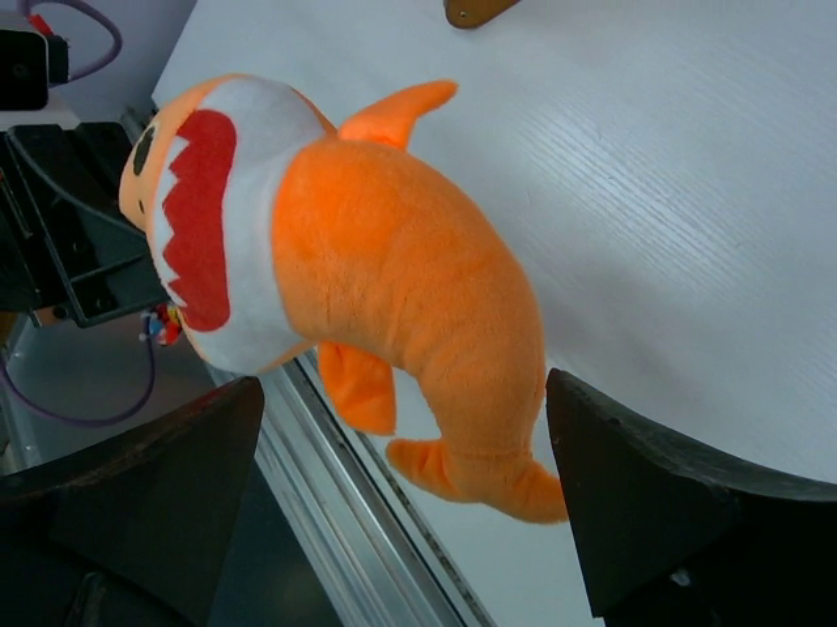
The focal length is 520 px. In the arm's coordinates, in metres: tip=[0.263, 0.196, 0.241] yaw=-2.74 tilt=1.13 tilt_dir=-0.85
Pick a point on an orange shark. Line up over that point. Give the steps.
Orange shark: at (301, 234)
Going straight down, the gripper lands at: (421, 384)
Offset right in the picture ≈ -0.028 m
Offset up in the picture ≈ 0.047 m
Picture right, in the arm's axes = (cos(yaw), sin(yaw)) = (cos(-2.74), sin(-2.74)) = (-0.920, -0.391)
Picture up, in the arm's axes = (-sin(yaw), cos(yaw)) = (0.391, -0.920)
Move = offset right × picture right + offset up × picture up = -0.028 × (-0.920, -0.391) + 0.047 × (0.391, -0.920) = (0.044, -0.032) m
New position = tip + move = (0.263, 0.196) + (0.044, -0.032) = (0.307, 0.164) m
Length of the move = √(0.044² + (-0.032)²) = 0.054 m
Lined up already (within 0.02 m)? 0.054 ≥ 0.02, so no
